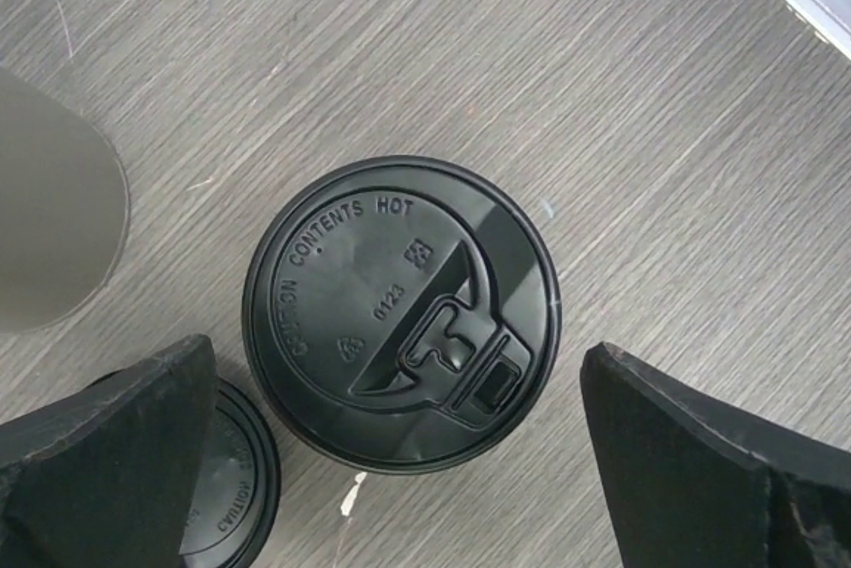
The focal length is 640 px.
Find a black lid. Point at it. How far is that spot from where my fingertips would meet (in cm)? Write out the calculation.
Where the fingertips would meet: pixel (398, 358), depth ≈ 14.9 cm
Black lid: pixel (398, 316), depth ≈ 17.0 cm
Forward = object depth - fingertip depth = 17.0 - 14.9 = 2.1 cm
Right of the fingertips ≈ 0.0 cm
Down from the fingertips ≈ -0.9 cm
Straight-line distance = √(forward² + right² + down²) = √(2.1² + 0.0² + (-0.9)²) = 2.3 cm
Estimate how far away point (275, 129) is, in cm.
28.0
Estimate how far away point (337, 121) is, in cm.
28.0
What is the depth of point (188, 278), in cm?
27.5
